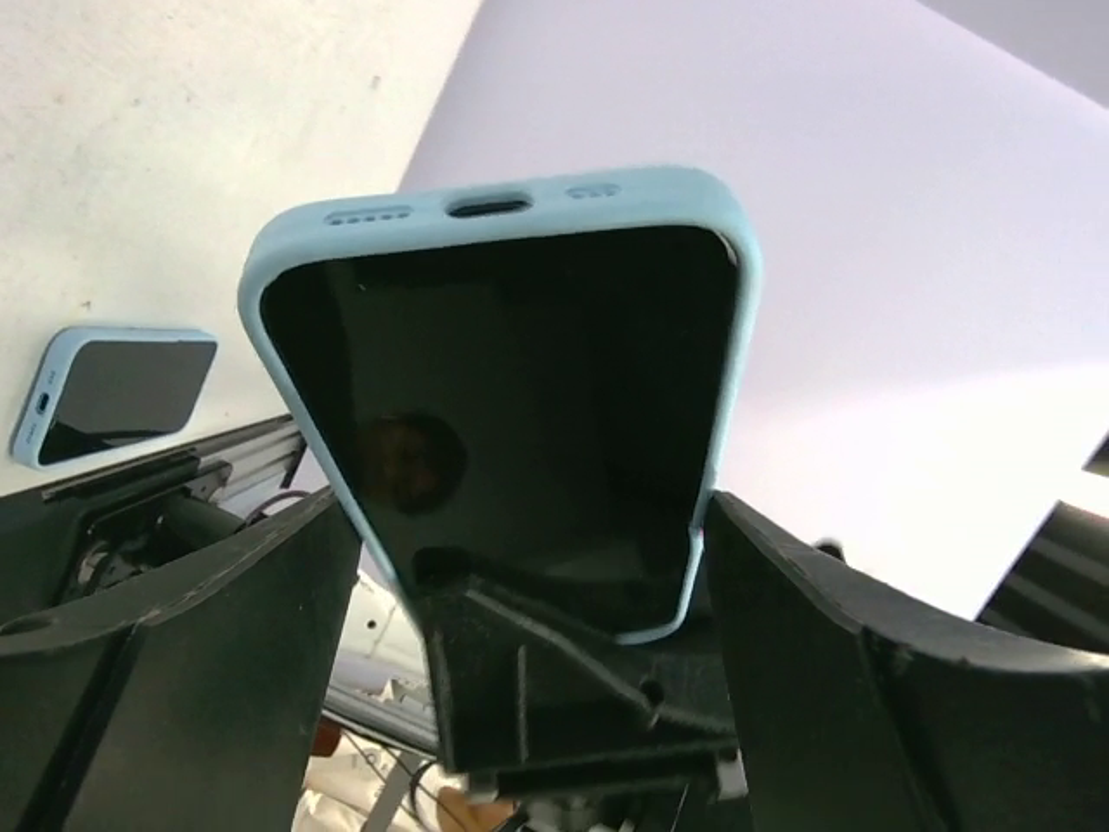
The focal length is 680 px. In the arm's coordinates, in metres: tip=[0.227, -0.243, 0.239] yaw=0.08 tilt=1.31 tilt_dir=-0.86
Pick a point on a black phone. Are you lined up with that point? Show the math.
Black phone: pixel (505, 399)
Where the gripper would land if it went straight down: (528, 502)
Offset right in the picture ≈ 0.025 m (measured parallel to the ground, though from here the point appears left of the landing spot)
Offset up in the picture ≈ 0.033 m
Picture right, in the arm's axes = (cos(yaw), sin(yaw)) = (cos(0.08), sin(0.08)) = (0.997, 0.080)
Picture up, in the arm's axes = (-sin(yaw), cos(yaw)) = (-0.080, 0.997)
Move = offset right * picture right + offset up * picture up = 0.025 * (0.997, 0.080) + 0.033 * (-0.080, 0.997) = (0.022, 0.035) m
Target = tip + move = (0.227, -0.243) + (0.022, 0.035) = (0.249, -0.208) m
Length of the move = sqrt(0.022^2 + 0.035^2) = 0.041 m
Lined up (within 0.02 m)? 0.041 >= 0.02, so no
